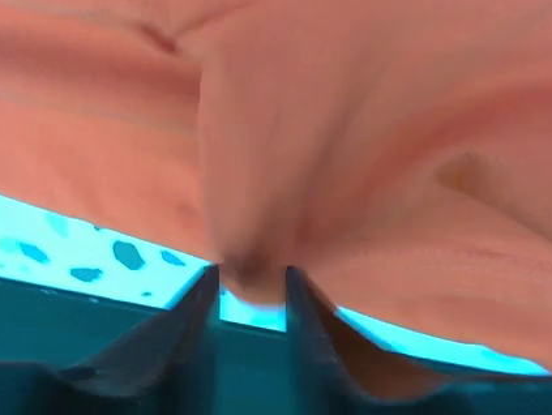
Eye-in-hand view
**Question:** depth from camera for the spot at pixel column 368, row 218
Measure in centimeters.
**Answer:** 15.4 cm

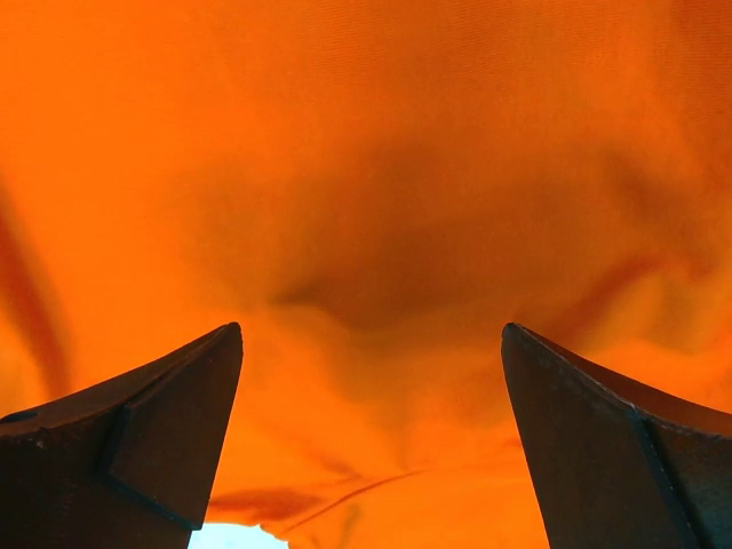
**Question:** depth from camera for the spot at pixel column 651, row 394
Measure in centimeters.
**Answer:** 8.8 cm

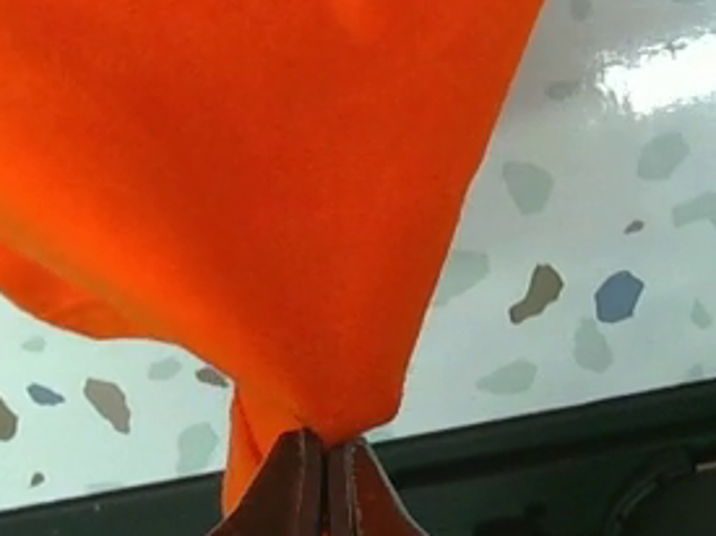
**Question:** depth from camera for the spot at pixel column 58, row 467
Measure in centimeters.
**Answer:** 33.0 cm

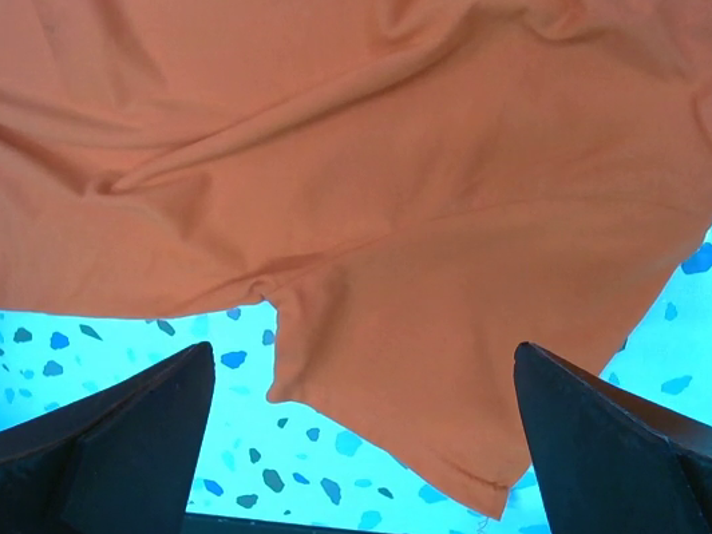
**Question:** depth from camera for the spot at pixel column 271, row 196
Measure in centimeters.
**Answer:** 27.6 cm

